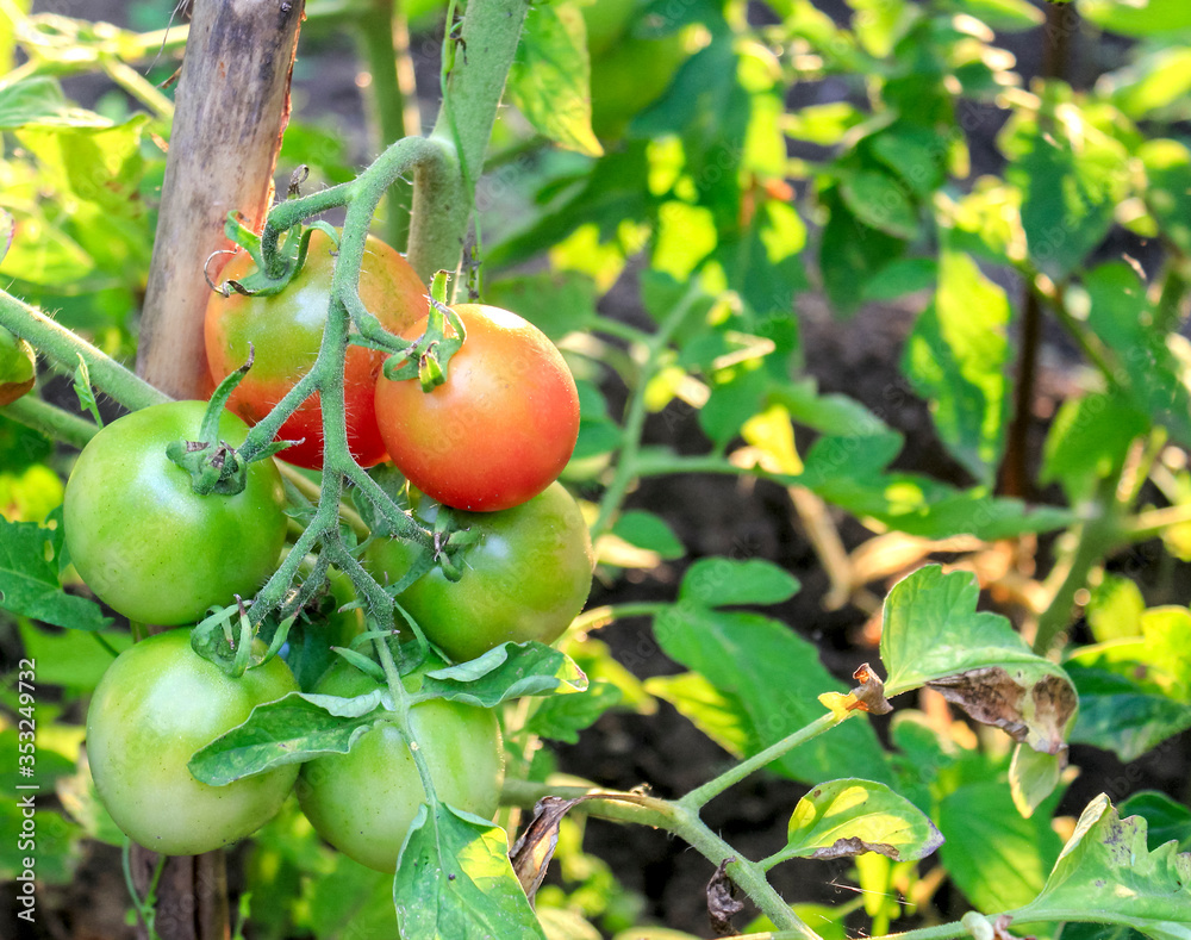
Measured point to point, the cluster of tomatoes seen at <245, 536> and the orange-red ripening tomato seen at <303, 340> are 5.4 cm apart.
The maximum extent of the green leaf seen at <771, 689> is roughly 9.8 cm.
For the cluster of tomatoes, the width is 12.7 cm.
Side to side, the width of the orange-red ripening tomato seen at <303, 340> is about 6.3 cm.
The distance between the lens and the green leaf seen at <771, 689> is 49.0 cm.
